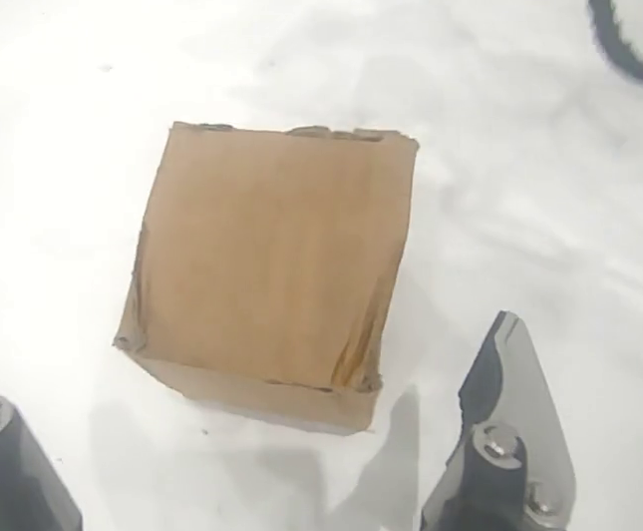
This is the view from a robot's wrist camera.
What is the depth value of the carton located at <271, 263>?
5.2 in
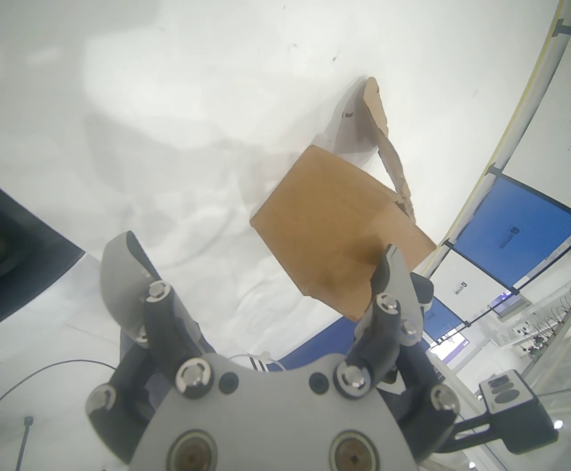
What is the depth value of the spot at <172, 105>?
4.2 in
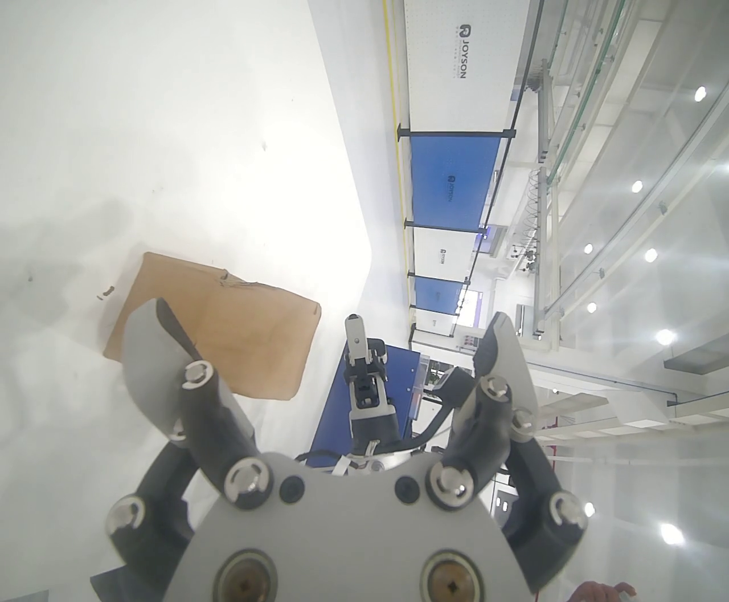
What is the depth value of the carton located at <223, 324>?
6.6 in
